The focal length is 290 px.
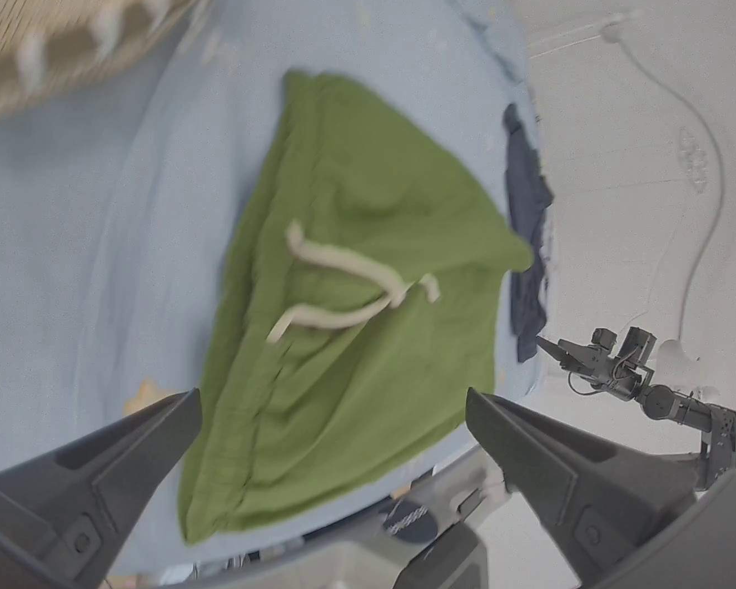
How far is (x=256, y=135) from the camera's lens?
17.6 centimetres

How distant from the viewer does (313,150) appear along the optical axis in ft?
0.61

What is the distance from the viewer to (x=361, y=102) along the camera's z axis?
0.716 feet

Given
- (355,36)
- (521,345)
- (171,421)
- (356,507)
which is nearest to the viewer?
(171,421)

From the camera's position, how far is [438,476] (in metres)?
0.42

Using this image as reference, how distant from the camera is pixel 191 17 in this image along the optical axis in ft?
0.39

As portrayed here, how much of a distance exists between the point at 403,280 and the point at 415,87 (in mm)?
274

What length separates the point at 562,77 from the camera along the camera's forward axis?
0.86 m

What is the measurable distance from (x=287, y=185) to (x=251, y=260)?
0.05m

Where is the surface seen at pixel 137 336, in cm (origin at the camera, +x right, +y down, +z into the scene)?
(-13.0, 2.8, 13.4)

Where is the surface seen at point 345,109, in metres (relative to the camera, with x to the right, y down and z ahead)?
(-0.016, -0.151, 0.207)

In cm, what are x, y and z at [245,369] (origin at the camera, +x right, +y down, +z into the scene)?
(-6.7, 4.3, 15.1)

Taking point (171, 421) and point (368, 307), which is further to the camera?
point (368, 307)

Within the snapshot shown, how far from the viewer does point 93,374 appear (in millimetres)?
116

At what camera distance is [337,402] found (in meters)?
0.20

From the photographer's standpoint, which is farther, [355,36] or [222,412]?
[355,36]

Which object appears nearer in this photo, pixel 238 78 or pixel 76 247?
pixel 76 247

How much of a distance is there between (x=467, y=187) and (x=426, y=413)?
30.7 cm

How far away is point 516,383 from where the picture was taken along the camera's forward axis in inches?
27.45

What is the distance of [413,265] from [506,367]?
0.50m

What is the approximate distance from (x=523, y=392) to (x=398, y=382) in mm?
668

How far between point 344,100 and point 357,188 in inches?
3.07

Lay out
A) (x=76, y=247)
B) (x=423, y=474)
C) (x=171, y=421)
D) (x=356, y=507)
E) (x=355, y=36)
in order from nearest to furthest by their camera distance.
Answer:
(x=171, y=421)
(x=76, y=247)
(x=355, y=36)
(x=356, y=507)
(x=423, y=474)
